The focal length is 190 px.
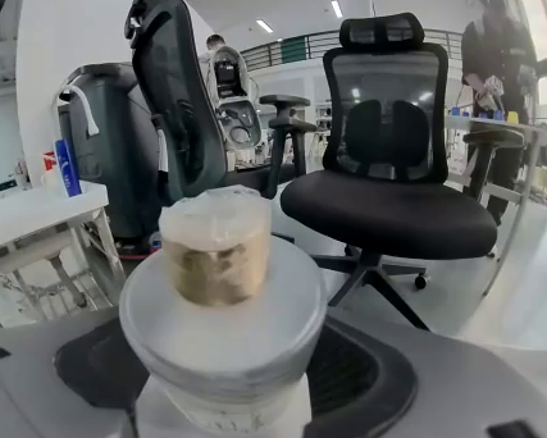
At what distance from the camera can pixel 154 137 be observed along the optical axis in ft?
2.738

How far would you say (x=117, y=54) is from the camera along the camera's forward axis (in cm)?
128.0

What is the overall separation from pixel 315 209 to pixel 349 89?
2.061ft

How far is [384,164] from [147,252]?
4.003 feet

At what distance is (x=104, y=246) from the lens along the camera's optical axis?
1.480 feet

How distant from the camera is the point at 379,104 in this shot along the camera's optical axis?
682 mm

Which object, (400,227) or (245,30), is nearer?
(400,227)

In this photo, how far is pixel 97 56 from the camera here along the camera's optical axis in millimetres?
1080

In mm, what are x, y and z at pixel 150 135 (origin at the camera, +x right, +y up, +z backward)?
(-626, 443, -812)

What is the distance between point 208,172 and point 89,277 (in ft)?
3.444

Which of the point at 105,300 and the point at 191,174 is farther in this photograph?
the point at 105,300

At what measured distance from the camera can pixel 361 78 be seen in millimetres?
688

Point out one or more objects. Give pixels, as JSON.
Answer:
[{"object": "bottle", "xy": [220, 319]}]

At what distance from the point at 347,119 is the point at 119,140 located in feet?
3.413

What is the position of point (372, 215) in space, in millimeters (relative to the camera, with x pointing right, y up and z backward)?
(211, 5, -405)

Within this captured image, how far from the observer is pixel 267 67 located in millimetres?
5222

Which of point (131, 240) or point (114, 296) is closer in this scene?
point (114, 296)

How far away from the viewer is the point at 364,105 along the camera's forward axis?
2.324ft
